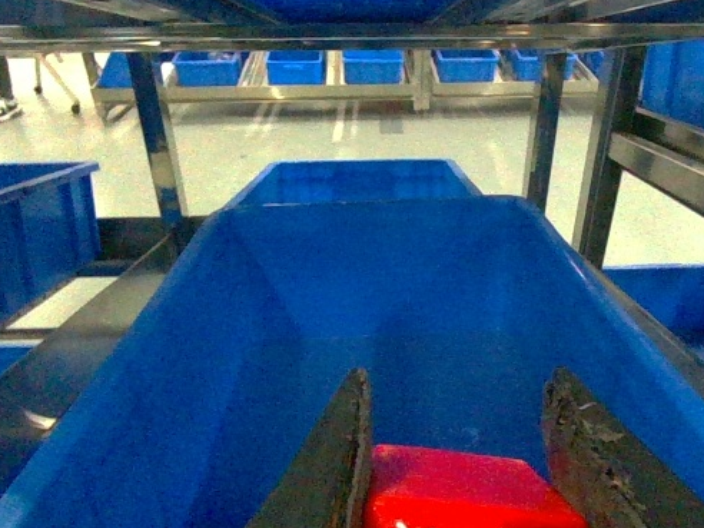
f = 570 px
(1) Where along the depth axis is the red block seen at (x=471, y=514), counting from the camera, in millimeters?
Solution: roughly 75 mm
(2) Which one's nearer, pixel (x=222, y=391) or pixel (x=520, y=515)?
Solution: pixel (x=520, y=515)
(3) What's the depth of pixel (x=106, y=502) in this frame, in millimeters?
Solution: roughly 316 mm
